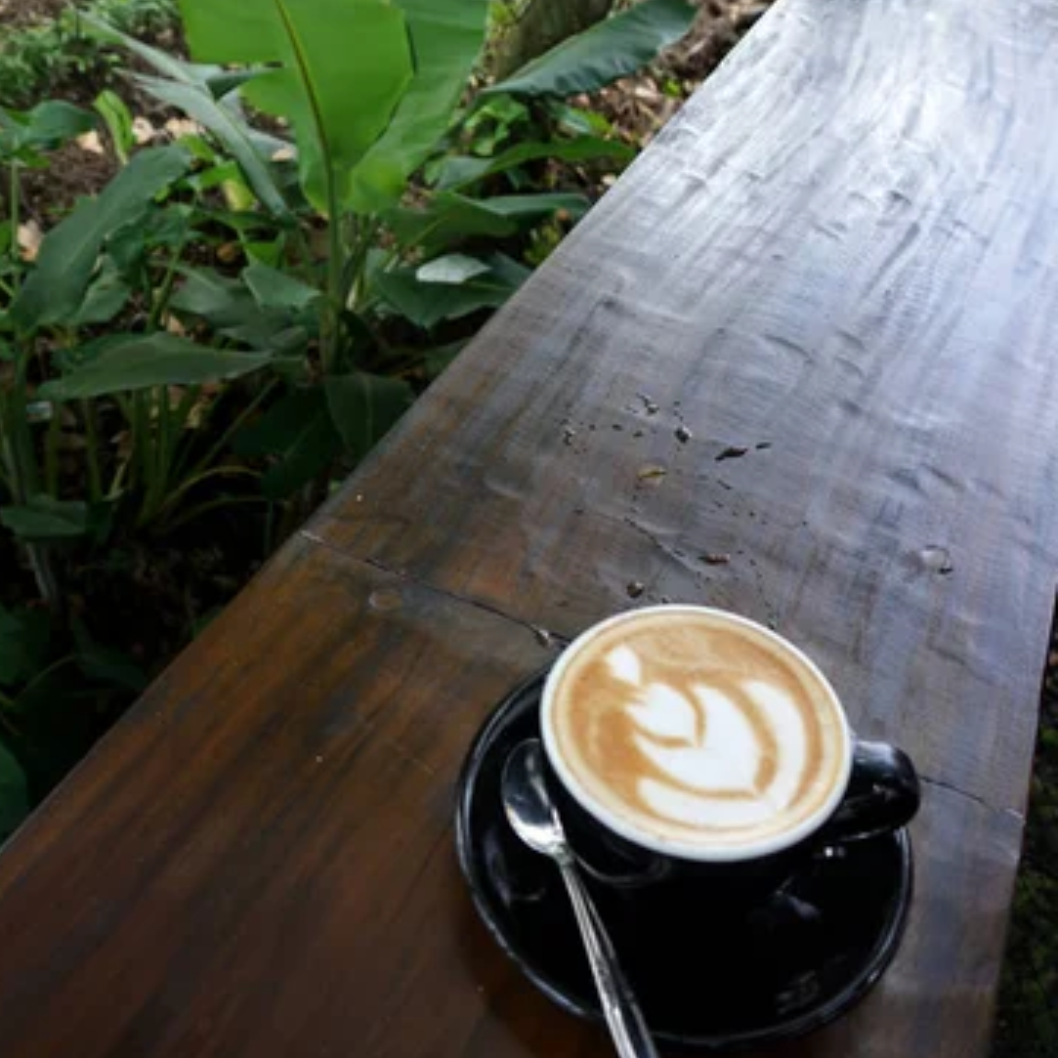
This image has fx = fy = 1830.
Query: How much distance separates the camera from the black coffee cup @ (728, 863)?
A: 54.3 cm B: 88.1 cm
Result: A
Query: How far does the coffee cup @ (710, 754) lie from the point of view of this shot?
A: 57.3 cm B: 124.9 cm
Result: A
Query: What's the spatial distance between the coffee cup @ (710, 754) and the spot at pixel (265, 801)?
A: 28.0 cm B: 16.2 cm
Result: B
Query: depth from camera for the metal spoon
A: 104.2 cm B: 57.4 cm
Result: B
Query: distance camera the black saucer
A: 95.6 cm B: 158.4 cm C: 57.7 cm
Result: C
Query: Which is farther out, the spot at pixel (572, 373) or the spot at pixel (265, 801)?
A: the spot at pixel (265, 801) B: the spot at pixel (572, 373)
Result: B
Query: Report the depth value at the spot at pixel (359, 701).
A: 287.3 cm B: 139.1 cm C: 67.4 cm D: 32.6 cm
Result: C
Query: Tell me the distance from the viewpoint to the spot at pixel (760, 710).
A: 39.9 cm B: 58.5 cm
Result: B
